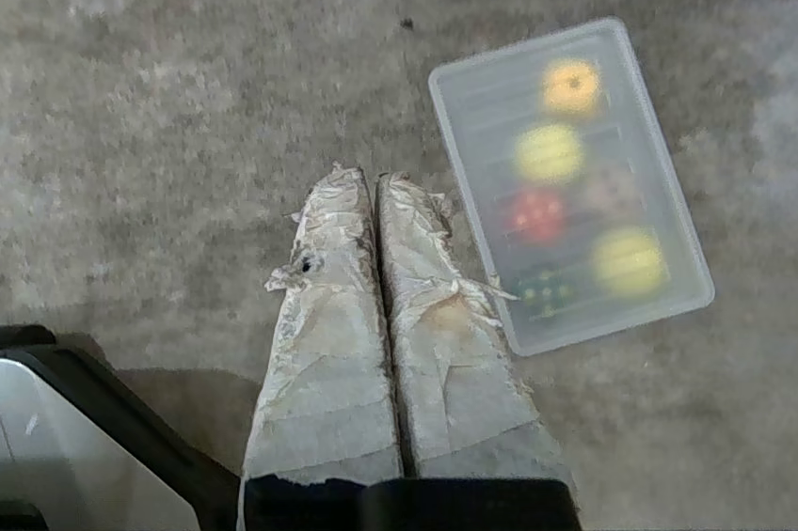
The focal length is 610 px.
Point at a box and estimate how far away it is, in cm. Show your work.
Pixel: (457, 131)
Edge pixels: (524, 41), (616, 332)
Size in pixels = sqrt((616 - 524)^2 + (332 - 41)^2) = 305 px
Physical size ≈ 27.7 cm
Depth = focal length * physical size / size in pixels = 610 * 27.7 / 305 = 55.4 cm
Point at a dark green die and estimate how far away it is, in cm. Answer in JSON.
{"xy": [547, 292], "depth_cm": 56.1}
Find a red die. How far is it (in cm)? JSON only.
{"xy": [535, 215], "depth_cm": 56.7}
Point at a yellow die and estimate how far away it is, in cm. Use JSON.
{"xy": [570, 86], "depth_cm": 56.6}
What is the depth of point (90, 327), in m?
0.643
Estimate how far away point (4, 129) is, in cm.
66.5
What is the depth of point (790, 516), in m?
0.587
